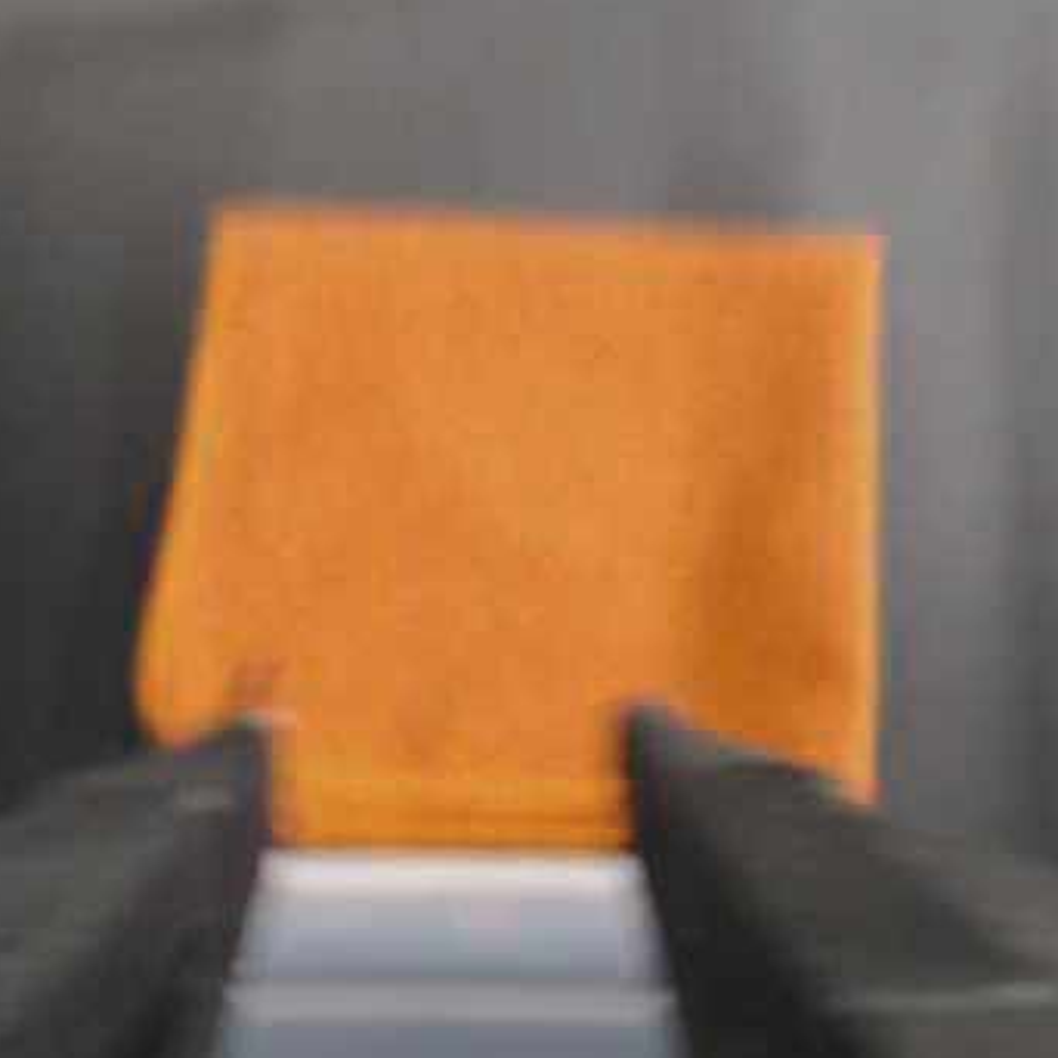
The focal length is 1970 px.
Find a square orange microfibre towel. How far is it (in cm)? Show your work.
Location: (524, 471)
Edges: (164, 523), (875, 534)
Size in the image = sqrt((875 - 164)^2 + (534 - 523)^2) = 711 px
Actual size ≈ 16.2 cm
Distance = focal length * actual size / size in the image = 1970 * 16.2 / 711 = 44.9 cm
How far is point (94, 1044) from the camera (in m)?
0.114
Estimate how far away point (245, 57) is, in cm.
49.5
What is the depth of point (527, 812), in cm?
42.1
